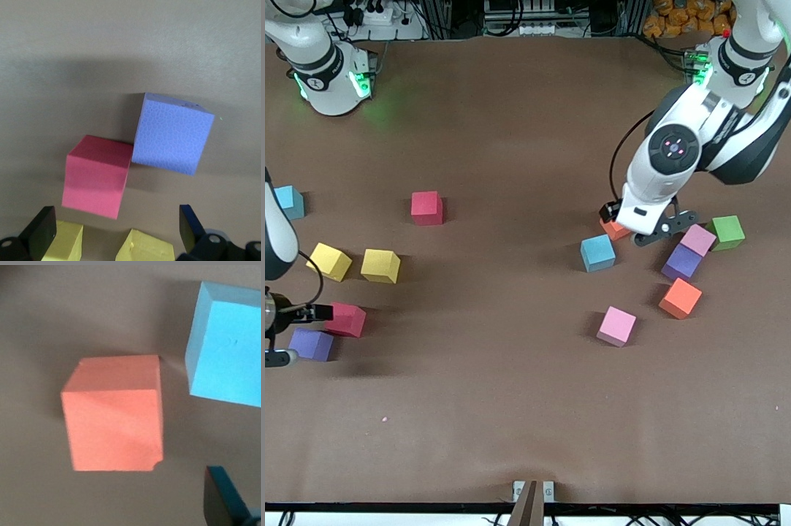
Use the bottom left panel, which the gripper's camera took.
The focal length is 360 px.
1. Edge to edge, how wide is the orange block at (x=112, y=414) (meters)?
I'd say 0.061m.
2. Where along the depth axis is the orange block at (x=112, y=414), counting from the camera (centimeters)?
I'd say 22.3cm.
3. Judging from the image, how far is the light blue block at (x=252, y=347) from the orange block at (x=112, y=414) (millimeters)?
Best guess: 91mm.
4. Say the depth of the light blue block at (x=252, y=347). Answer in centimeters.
About 20.1cm from the camera.
